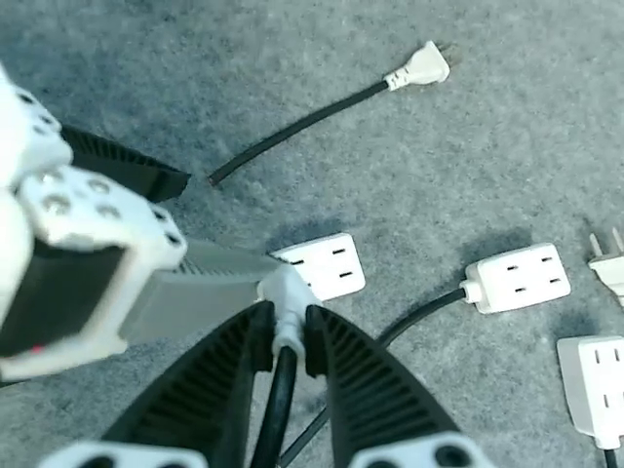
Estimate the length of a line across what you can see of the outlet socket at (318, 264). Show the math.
Real size ≈ 3.1 cm
Edges: (311, 240), (329, 299)
Size in pixels = √((329 - 311)² + (299 - 240)²) = 62 px
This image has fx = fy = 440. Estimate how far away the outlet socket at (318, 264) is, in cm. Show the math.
Distance from the camera = focal length · real size / size in pixels = 440 · 3.1 / 62 = 22.0 cm
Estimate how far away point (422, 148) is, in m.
0.26
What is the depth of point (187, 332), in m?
0.14
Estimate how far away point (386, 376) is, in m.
0.10
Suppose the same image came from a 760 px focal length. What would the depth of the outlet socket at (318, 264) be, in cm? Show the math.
Distance from the camera = focal length · real size / size in pixels = 760 · 3.1 / 62 = 38.0 cm
